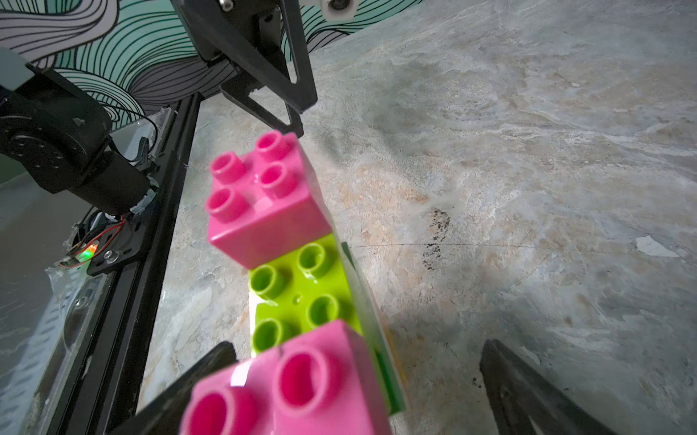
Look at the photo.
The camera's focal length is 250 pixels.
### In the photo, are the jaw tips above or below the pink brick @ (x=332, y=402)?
The jaw tips appear above the pink brick @ (x=332, y=402) in the photo.

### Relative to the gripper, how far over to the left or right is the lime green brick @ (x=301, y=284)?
It's 0.7 inches left.

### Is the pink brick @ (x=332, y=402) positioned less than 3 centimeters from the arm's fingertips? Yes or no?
No.

